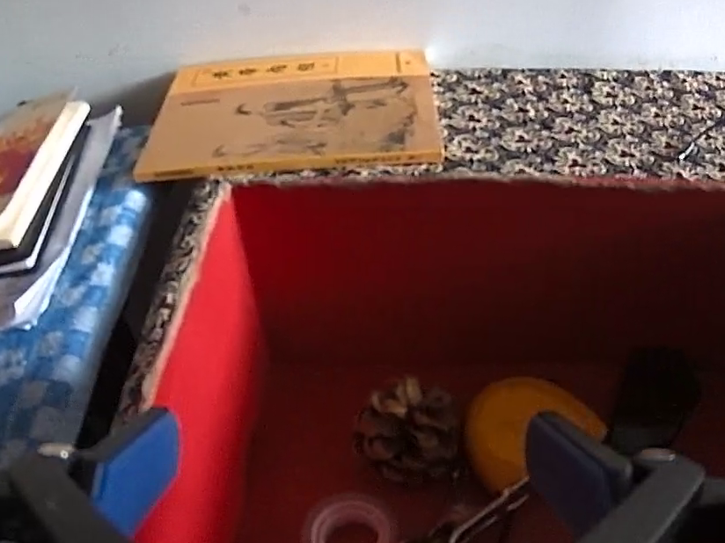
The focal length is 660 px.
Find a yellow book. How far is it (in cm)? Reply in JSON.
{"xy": [298, 112], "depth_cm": 55.9}
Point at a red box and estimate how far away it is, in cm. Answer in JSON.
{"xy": [245, 293], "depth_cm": 32.2}
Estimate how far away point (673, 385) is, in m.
0.319
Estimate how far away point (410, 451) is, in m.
0.293
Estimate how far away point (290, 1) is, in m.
0.596
